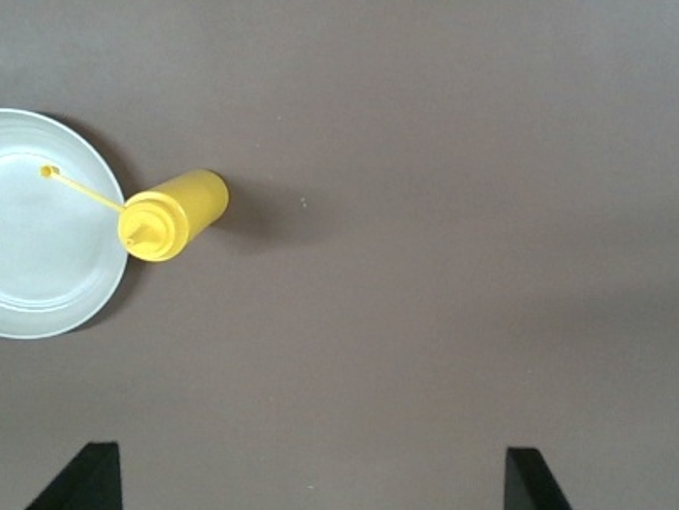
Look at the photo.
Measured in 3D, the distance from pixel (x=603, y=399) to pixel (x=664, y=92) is 28cm.
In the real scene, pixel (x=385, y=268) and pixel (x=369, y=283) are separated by 2cm, point to point.
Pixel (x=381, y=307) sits 59cm from the camera.
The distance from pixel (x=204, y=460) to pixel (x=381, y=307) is 23cm.
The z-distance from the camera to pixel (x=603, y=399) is 60cm.
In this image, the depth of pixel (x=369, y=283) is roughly 58cm.
